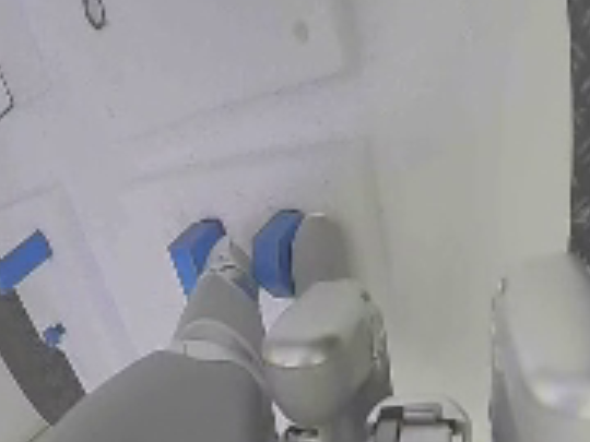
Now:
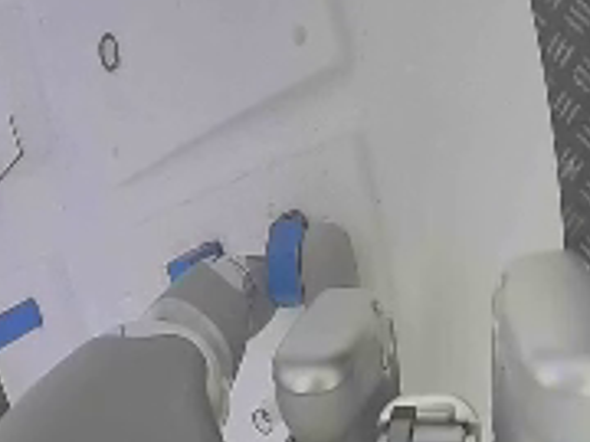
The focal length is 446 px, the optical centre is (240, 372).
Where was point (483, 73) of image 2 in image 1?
[504, 99]
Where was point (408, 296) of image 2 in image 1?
[407, 296]
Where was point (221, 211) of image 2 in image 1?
[221, 190]
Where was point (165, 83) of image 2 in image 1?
[157, 53]
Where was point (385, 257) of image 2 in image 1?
[386, 259]
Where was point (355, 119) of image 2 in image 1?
[361, 122]
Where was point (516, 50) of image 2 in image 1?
[544, 82]
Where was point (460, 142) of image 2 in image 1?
[472, 165]
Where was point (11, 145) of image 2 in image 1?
[1, 93]
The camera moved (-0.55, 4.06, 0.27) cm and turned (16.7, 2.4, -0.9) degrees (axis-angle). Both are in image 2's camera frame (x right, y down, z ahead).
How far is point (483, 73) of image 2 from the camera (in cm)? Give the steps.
Match in image 1: (504, 99)
Lens distortion: too large to triangulate
Depth ≈ 9.8 cm
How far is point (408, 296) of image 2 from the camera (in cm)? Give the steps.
Match in image 1: (407, 296)
Lens distortion: too large to triangulate
Depth ≈ 13.4 cm
